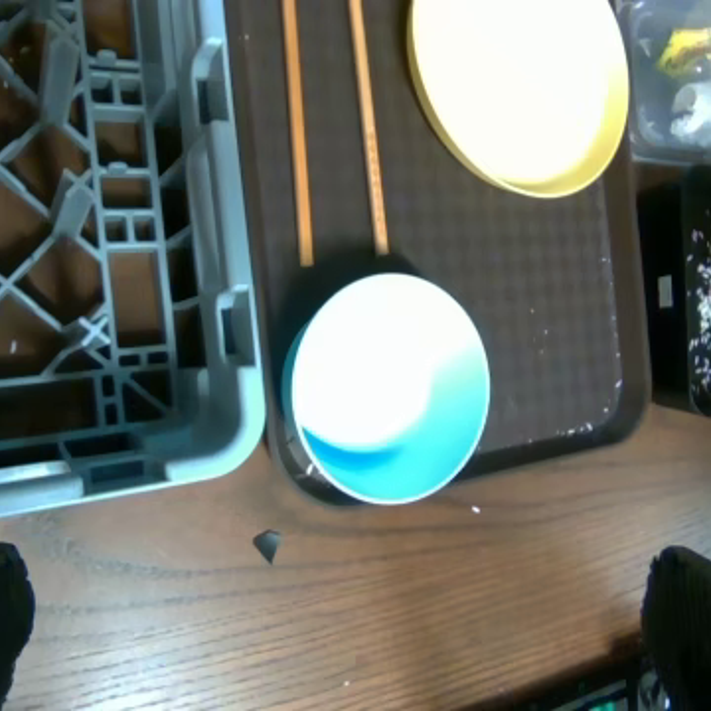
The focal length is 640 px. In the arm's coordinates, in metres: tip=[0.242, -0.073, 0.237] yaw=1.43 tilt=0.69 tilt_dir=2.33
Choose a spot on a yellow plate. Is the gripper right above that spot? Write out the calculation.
Yellow plate: pixel (518, 60)
Where the gripper would land: (129, 469)
Error right in the picture ~ 0.262 m
Error up in the picture ~ 0.257 m
Picture right, in the arm's axes = (cos(yaw), sin(yaw)) = (cos(1.43), sin(1.43)) = (0.140, 0.990)
Picture up, in the arm's axes = (-sin(yaw), cos(yaw)) = (-0.990, 0.140)
Move = error right * picture right + error up * picture up = 0.262 * (0.140, 0.990) + 0.257 * (-0.990, 0.140) = (-0.218, 0.295) m
Target = tip + move = (0.242, -0.073) + (-0.218, 0.295) = (0.024, 0.222) m
Distance to move = sqrt((-0.218)**2 + 0.295**2) = 0.367 m
Lined up (within 0.02 m)? 0.367 >= 0.02, so no
